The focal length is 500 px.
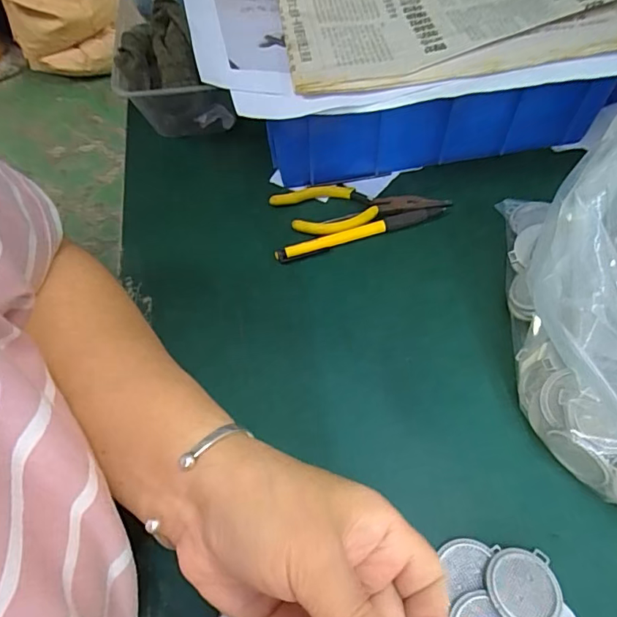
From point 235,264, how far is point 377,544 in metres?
0.249

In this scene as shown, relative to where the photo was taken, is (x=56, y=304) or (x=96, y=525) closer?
(x=96, y=525)

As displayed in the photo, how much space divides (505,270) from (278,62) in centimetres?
22.8

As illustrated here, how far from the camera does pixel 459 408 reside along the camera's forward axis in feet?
1.061

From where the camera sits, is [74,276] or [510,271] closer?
[74,276]

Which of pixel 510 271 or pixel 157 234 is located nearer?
pixel 510 271

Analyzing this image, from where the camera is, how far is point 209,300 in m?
0.374

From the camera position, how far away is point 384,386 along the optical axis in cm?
33.4

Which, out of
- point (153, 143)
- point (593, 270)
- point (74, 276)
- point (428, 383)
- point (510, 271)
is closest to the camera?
point (593, 270)

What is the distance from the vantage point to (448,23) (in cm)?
37.5

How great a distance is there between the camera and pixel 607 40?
0.349 m

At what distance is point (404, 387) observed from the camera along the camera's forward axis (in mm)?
333

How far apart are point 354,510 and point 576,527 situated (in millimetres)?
171

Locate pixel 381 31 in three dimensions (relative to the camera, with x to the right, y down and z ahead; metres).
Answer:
(0.056, -0.211, 0.384)

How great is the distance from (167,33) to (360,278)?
28.5cm

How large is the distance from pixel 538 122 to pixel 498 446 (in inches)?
10.25

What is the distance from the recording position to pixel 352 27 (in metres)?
0.387

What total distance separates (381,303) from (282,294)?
74 mm

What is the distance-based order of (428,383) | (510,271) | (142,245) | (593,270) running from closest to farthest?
(593,270)
(428,383)
(510,271)
(142,245)

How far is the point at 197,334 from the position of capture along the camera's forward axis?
363 mm

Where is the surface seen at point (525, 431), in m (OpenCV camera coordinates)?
(0.138, 0.079, 0.312)

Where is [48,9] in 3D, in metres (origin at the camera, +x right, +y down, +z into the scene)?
(-0.869, -1.000, 1.707)

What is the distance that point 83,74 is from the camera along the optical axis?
74.03 inches
